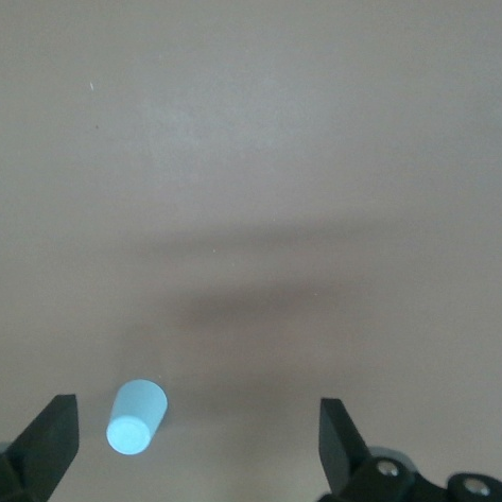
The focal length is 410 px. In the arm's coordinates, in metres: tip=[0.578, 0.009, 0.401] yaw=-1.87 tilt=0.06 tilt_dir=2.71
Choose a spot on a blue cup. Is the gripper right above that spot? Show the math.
Blue cup: at (137, 417)
Going straight down, the gripper lands at: (221, 248)
Offset right in the picture ≈ -0.108 m
Offset up in the picture ≈ -0.204 m
Picture right, in the arm's axes = (cos(yaw), sin(yaw)) = (cos(-1.87), sin(-1.87)) = (-0.295, -0.956)
Picture up, in the arm's axes = (-sin(yaw), cos(yaw)) = (0.956, -0.295)
Move = offset right * picture right + offset up * picture up = -0.108 * (-0.295, -0.956) + (-0.204) * (0.956, -0.295) = (-0.163, 0.163) m
New position = tip + move = (0.578, 0.009) + (-0.163, 0.163) = (0.415, 0.172) m
Distance to move = sqrt((-0.163)^2 + 0.163^2) = 0.231 m
Lined up (within 0.02 m)? 0.231 >= 0.02, so no
